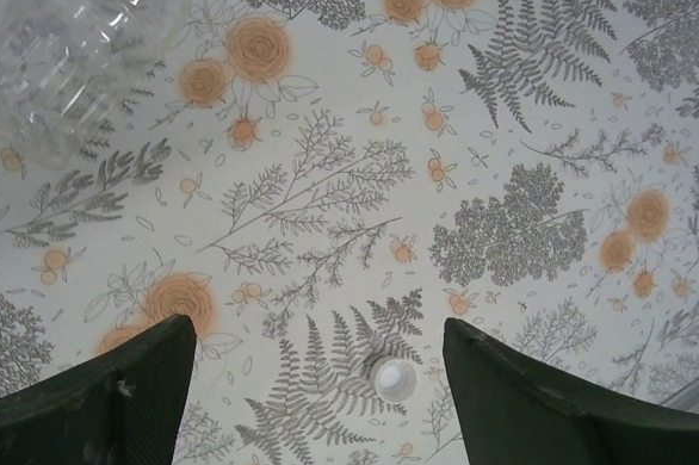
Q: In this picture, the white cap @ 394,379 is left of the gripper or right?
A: Right.
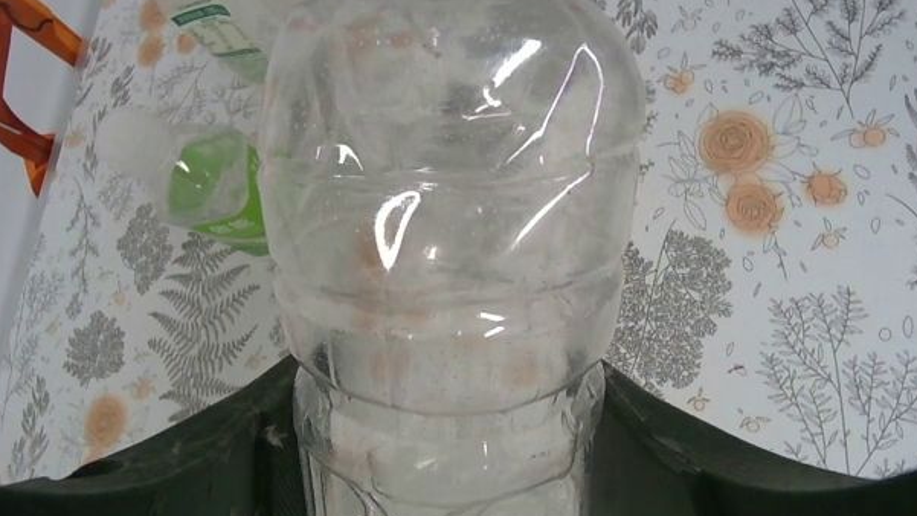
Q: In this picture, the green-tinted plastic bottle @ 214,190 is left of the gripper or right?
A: Left.
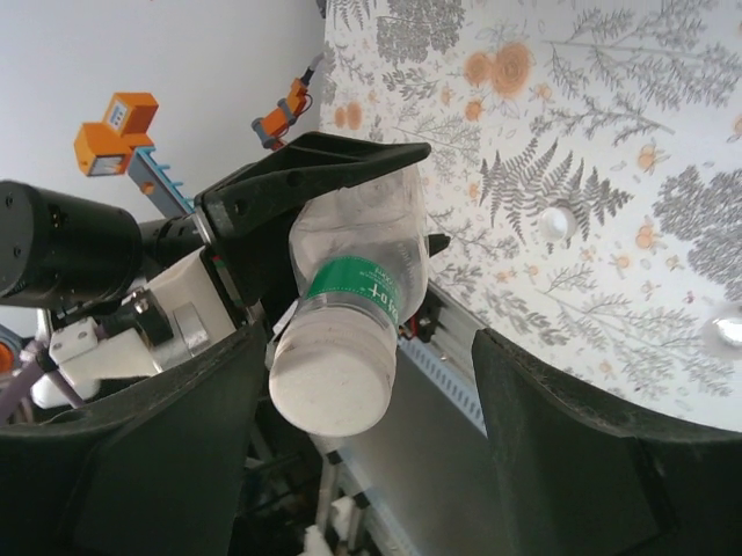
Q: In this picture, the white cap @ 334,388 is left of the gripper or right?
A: Left.
